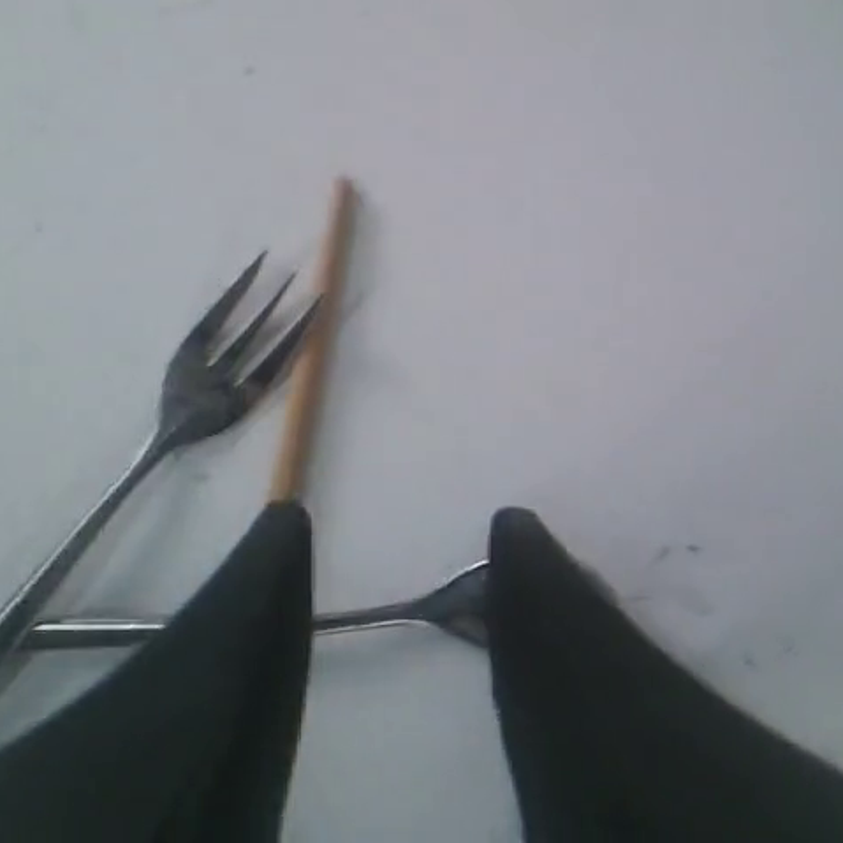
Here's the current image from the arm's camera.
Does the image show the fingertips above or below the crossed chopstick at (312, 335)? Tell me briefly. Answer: The fingertips appear below the crossed chopstick at (312, 335) in the image.
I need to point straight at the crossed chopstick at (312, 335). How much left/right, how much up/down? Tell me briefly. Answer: The move is 2.6 centimeters left and 0.8 centimeters up.
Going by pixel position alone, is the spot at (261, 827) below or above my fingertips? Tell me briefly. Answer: In the 2D image, the spot at (261, 827) is below the fingertips.
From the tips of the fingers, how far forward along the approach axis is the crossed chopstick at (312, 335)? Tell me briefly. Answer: It's 11.5 centimeters.
